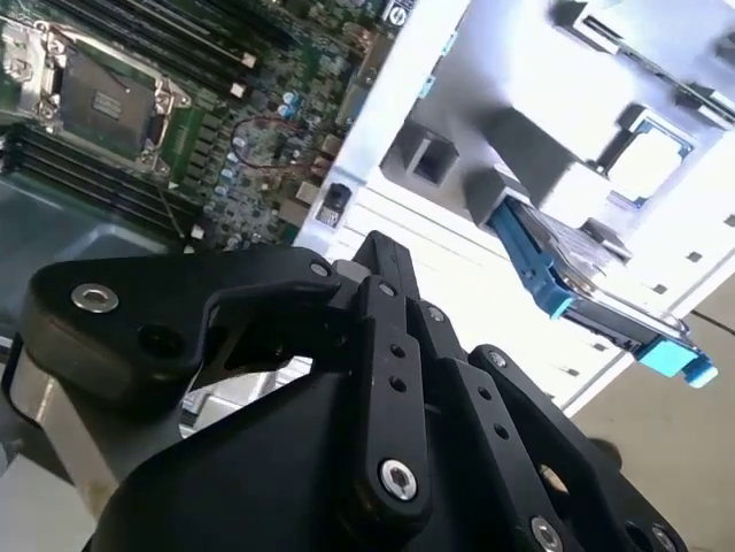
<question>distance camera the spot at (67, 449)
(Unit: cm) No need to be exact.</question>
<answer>From the viewpoint of this photo, the spot at (67, 449) is 7 centimeters away.</answer>
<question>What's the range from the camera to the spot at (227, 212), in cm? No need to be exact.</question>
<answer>Along the camera's viewing axis, the spot at (227, 212) is 36 centimeters out.</answer>
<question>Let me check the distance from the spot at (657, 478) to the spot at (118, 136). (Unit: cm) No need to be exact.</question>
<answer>Between the spot at (657, 478) and the spot at (118, 136), the distance is 234 centimeters.</answer>
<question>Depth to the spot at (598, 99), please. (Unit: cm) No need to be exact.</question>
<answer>The estimated depth of the spot at (598, 99) from the camera is 33 centimeters.</answer>
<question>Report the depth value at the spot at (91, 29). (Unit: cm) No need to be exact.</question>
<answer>The spot at (91, 29) appears at a camera distance of 29 centimeters.</answer>
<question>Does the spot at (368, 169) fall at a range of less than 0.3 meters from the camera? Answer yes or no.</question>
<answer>yes</answer>
